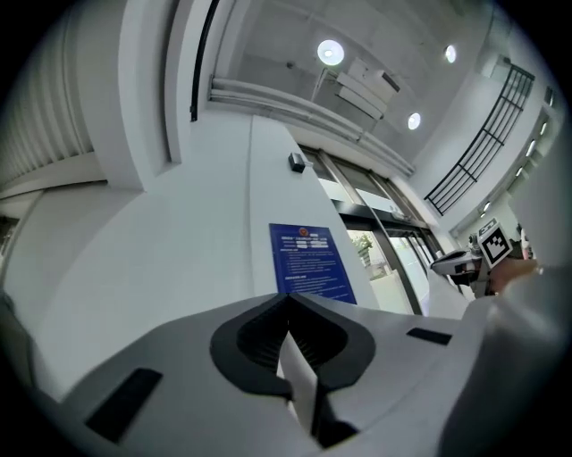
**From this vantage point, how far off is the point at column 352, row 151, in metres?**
2.896 m

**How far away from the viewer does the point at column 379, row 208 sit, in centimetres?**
187.0 cm

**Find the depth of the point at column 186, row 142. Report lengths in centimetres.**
64.2 cm

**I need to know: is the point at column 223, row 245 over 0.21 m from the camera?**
Yes

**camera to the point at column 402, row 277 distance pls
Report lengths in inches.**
42.3 in

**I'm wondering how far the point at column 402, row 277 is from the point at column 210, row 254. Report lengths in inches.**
64.1 in

